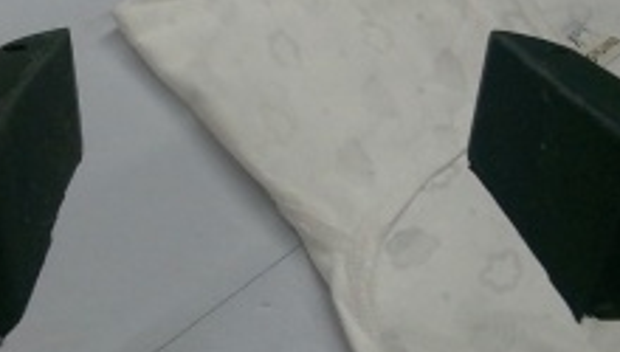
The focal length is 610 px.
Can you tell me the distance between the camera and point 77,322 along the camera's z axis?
0.17 metres

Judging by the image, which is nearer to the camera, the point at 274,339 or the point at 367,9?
the point at 274,339

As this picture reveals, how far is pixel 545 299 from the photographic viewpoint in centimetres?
22.2

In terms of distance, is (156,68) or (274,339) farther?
(156,68)

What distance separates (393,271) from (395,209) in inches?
0.87

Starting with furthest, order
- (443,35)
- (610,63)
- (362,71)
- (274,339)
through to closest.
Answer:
(610,63) → (443,35) → (362,71) → (274,339)

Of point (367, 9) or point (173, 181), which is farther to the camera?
point (367, 9)

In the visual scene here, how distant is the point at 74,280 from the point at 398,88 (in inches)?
5.52

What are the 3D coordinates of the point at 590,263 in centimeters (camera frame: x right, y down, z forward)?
(3.7, 1.1, 8.8)

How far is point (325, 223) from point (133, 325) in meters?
0.07

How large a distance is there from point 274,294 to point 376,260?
0.04 m

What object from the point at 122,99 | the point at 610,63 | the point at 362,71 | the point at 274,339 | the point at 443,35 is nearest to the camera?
the point at 274,339

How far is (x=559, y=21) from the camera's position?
0.30 metres

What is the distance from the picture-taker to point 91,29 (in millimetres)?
221

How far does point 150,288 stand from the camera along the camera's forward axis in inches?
7.22

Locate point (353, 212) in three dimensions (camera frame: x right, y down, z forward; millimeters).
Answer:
(14, 12, 208)

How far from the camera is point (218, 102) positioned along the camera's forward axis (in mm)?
211

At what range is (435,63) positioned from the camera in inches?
10.10

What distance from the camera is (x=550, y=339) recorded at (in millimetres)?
214

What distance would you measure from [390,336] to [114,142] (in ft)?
0.36

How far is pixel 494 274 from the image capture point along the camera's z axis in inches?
8.68

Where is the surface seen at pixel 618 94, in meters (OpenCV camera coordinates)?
(0.043, -0.012, 0.090)

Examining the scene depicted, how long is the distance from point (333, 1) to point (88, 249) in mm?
146
